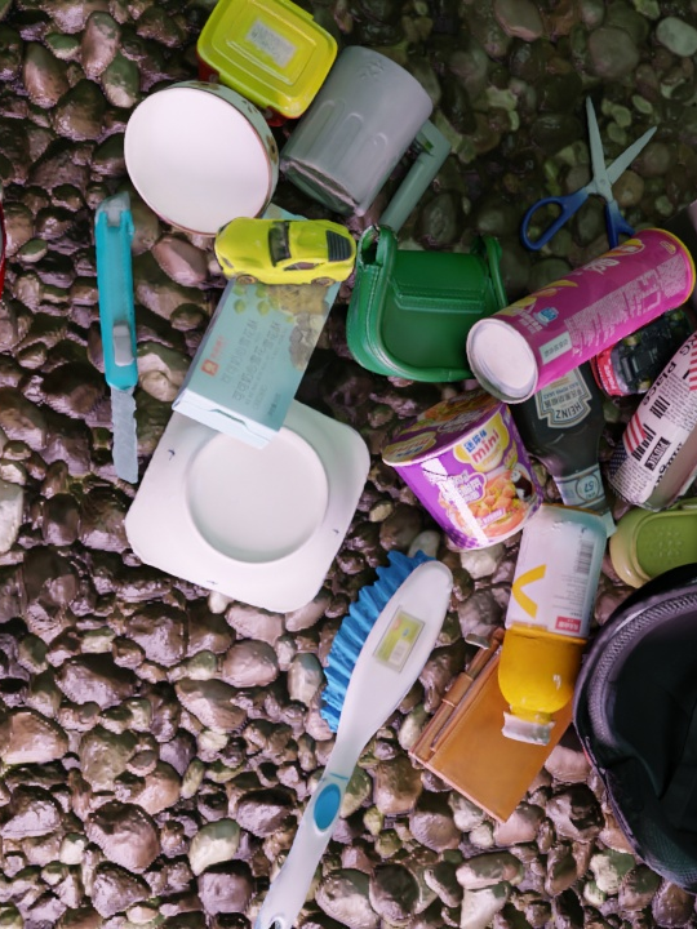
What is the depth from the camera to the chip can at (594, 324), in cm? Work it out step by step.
Edge pixels: (472, 374), (691, 252)
Real size across the line of sight ~ 19.9 cm
Size in the image = sqrt((691 - 472)**2 + (374 - 252)**2) = 251 px
Focal length ~ 1180 px
Distance from the camera = focal length * real size / size in the image = 1180 * 19.9 / 251 = 93.6 cm
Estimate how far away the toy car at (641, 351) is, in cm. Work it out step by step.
Edge pixels: (599, 387), (692, 326)
Real size across the line of sight ~ 9.6 cm
Size in the image = sqrt((692 - 599)**2 + (387 - 326)**2) = 111 px
Distance from the camera = focal length * real size / size in the image = 1180 * 9.6 / 111 = 102.1 cm
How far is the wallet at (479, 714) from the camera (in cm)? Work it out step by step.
Edge pixels: (572, 678), (479, 807)
Real size across the line of sight ~ 13.2 cm
Size in the image = sqrt((572 - 479)**2 + (807 - 678)**2) = 159 px
Distance from the camera = focal length * real size / size in the image = 1180 * 13.2 / 159 = 98.0 cm
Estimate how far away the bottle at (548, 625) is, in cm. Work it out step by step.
Edge pixels: (573, 507), (518, 741)
Real size across the line of sight ~ 19.3 cm
Size in the image = sqrt((573 - 518)**2 + (741 - 507)**2) = 240 px
Distance from the camera = focal length * real size / size in the image = 1180 * 19.3 / 240 = 94.9 cm
